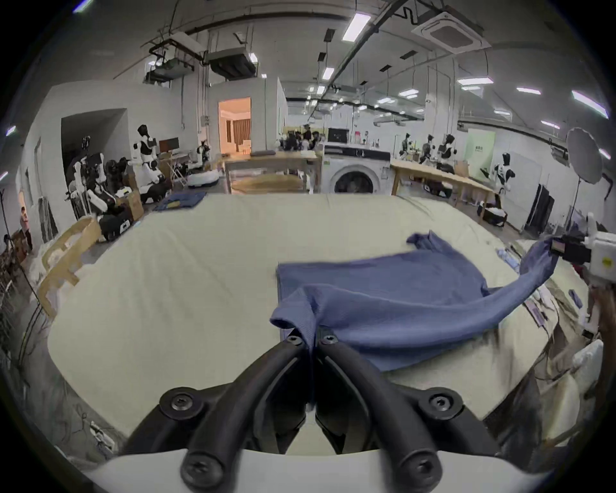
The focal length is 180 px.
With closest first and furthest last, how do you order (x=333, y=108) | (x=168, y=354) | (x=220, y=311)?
(x=168, y=354)
(x=220, y=311)
(x=333, y=108)

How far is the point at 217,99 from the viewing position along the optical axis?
420.7cm

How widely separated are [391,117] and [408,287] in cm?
882.6

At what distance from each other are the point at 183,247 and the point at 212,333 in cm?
34.5

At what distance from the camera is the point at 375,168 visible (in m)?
1.375

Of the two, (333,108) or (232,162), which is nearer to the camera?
(232,162)

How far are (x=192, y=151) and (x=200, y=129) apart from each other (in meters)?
0.759

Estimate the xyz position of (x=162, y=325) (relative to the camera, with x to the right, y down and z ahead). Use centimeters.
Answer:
(-29.7, 15.9, 27.2)

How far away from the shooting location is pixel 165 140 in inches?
128.49

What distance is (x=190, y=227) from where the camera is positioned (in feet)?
2.006

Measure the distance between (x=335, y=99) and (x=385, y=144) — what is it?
2.922 meters

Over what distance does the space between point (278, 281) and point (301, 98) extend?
854.2cm

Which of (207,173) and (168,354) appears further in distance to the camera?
(207,173)

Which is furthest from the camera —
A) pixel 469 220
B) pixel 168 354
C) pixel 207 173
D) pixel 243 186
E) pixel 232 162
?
pixel 207 173

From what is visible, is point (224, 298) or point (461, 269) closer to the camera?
point (224, 298)

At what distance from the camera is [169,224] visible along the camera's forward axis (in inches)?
24.76

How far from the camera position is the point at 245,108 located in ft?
15.684

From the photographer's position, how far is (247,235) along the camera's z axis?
580 mm

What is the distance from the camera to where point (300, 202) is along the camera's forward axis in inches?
34.90

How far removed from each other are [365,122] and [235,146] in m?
5.389

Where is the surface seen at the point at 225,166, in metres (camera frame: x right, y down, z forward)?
(-0.769, -0.746, 1.483)

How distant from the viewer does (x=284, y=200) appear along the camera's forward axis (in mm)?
907

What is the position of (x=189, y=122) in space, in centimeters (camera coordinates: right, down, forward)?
(-362.8, -381.6, 393.9)
